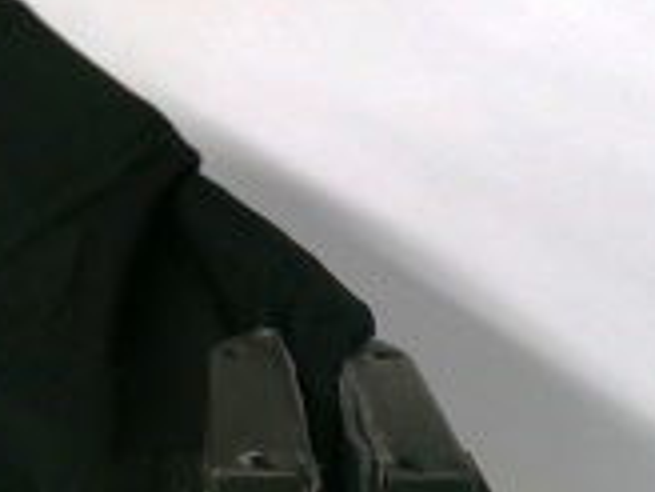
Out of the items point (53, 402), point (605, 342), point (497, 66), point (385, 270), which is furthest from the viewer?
point (497, 66)

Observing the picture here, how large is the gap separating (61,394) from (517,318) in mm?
105

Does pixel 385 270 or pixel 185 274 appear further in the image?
pixel 385 270

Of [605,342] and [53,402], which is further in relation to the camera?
[605,342]

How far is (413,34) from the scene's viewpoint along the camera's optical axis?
0.908 ft

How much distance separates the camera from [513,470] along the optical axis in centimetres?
18.4

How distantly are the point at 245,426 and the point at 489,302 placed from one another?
0.134m

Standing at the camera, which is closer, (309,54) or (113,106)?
(113,106)

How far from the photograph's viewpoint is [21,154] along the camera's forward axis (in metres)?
0.170

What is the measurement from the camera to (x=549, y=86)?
25.1 cm

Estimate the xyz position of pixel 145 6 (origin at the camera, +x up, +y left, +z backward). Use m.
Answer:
(0.088, 0.068, -0.324)

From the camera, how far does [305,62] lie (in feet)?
0.920

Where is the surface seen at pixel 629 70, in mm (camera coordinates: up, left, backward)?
(46, -79, -248)

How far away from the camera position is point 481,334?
0.205 meters

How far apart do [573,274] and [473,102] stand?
0.213ft

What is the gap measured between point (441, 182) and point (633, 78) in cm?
5.8

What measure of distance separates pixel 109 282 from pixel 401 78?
0.135m

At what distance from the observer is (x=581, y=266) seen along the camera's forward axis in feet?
0.692

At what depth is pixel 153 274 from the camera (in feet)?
0.529

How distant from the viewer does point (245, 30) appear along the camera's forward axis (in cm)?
30.0

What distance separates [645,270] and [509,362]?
0.038 metres

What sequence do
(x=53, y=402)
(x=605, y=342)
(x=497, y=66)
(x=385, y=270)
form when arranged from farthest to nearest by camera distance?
1. (x=497, y=66)
2. (x=385, y=270)
3. (x=605, y=342)
4. (x=53, y=402)

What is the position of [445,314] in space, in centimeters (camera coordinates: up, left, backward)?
(-1.7, -2.7, -21.0)
